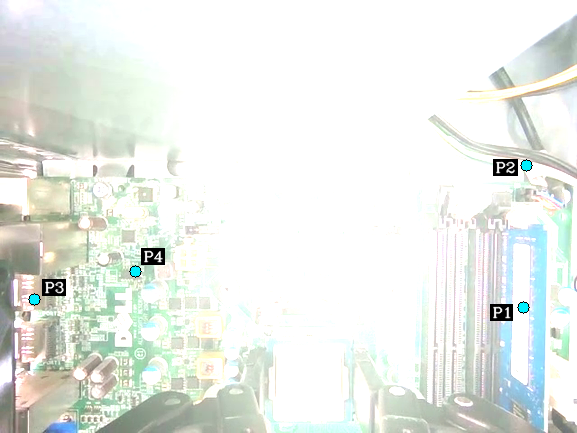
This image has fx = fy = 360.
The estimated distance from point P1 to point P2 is 6.2 cm.
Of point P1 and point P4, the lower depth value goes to point P1.
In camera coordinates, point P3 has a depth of 15.5 cm.
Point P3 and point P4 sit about 4.4 cm from each other.
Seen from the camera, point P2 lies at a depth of 15.5 cm.
